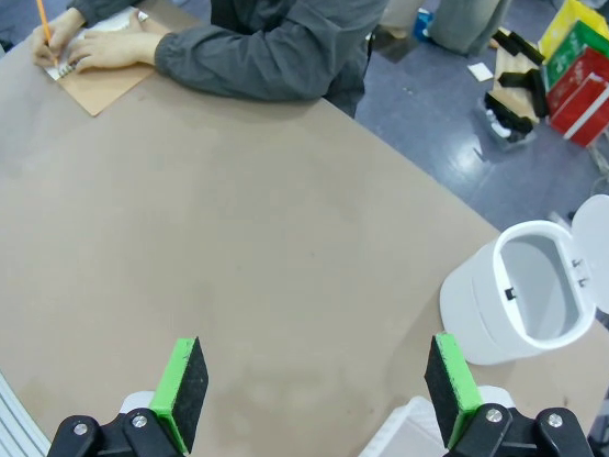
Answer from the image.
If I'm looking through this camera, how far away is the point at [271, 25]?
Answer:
0.644 metres
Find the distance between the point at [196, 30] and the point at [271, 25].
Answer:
0.163 metres
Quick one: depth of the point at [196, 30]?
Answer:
0.533 metres
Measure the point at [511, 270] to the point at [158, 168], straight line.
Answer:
0.468 metres
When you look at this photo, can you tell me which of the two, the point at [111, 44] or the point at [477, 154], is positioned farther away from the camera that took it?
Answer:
the point at [477, 154]
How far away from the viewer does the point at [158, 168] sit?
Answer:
0.509 metres
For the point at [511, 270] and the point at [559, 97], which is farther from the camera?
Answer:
the point at [559, 97]
